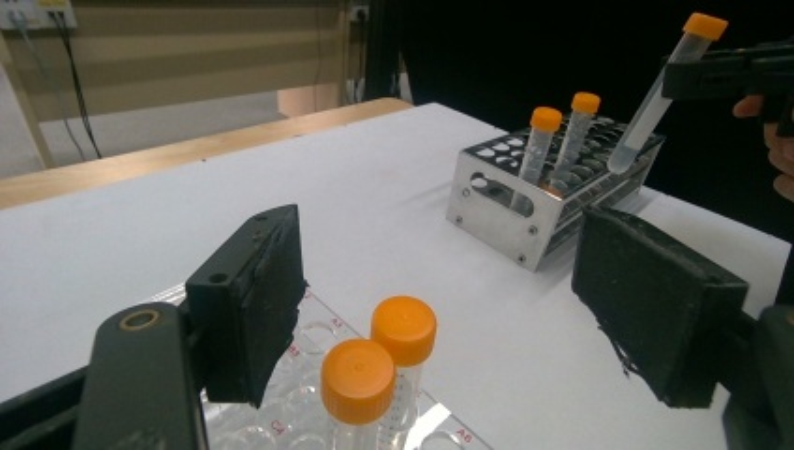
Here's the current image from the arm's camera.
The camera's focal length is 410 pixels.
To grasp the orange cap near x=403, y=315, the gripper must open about 2.0 cm.
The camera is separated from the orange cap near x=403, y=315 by 12.9 cm.
